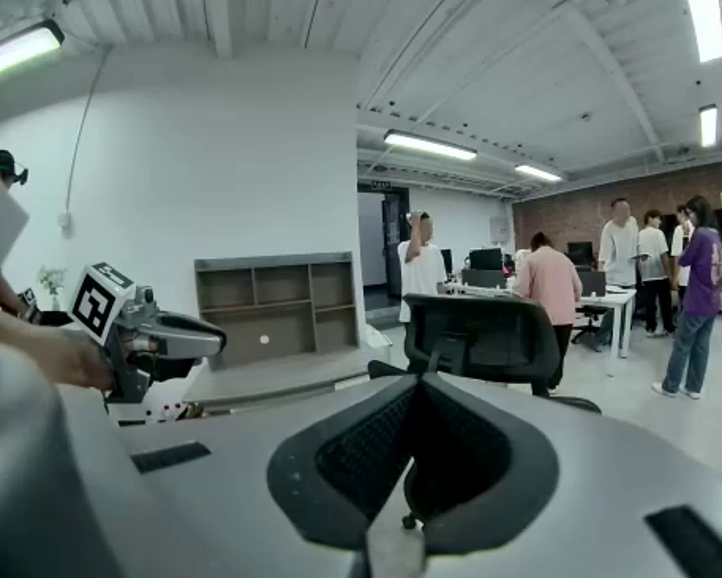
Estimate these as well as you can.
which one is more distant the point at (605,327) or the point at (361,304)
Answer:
the point at (605,327)
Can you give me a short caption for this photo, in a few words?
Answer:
Gripper's-eye view of a busy office
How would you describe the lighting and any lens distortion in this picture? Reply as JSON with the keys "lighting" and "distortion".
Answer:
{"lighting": "bright indoor light from ceiling tube fixtures", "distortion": "strong wide-angle curving"}
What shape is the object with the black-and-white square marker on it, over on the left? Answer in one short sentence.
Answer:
It is shaped like a cube.
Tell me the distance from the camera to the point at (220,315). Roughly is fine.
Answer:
1.4 m
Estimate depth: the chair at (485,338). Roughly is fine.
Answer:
0.4 m
